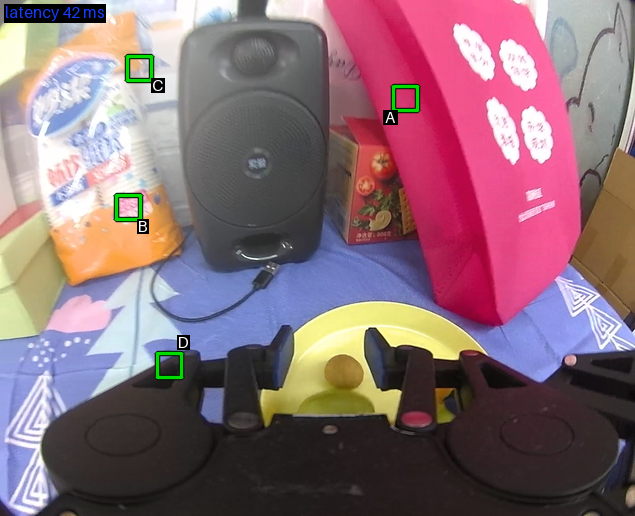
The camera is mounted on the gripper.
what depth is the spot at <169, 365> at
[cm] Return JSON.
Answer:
{"result_cm": 7.9}
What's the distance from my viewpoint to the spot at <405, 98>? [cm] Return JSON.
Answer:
{"result_cm": 22.4}
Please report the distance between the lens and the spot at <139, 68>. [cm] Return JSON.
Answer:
{"result_cm": 21.3}
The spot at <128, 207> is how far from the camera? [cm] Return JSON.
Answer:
{"result_cm": 23.5}
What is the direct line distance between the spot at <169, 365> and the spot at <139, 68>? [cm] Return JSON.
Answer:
{"result_cm": 31.1}
